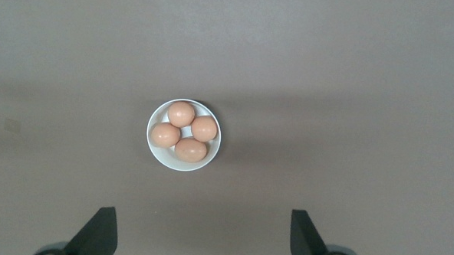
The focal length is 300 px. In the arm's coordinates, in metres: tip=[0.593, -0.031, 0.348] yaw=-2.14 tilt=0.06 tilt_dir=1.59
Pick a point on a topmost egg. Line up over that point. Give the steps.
Topmost egg: at (181, 111)
Where the gripper would land: (229, 112)
Offset right in the image ≈ -0.073 m
Offset up in the image ≈ 0.009 m
Image right, in the arm's axes = (cos(yaw), sin(yaw)) = (cos(-2.14), sin(-2.14)) = (-0.539, -0.842)
Image up, in the arm's axes = (-sin(yaw), cos(yaw)) = (0.842, -0.539)
Move = offset right × image right + offset up × image up = -0.073 × (-0.539, -0.842) + 0.009 × (0.842, -0.539) = (0.047, 0.057) m
Target = tip + move = (0.593, -0.031) + (0.047, 0.057) = (0.640, 0.026) m
Distance to move = √(0.047² + 0.057²) = 0.074 m
Lined up before the move (within 0.02 m)? 0.074 ≥ 0.02, so no
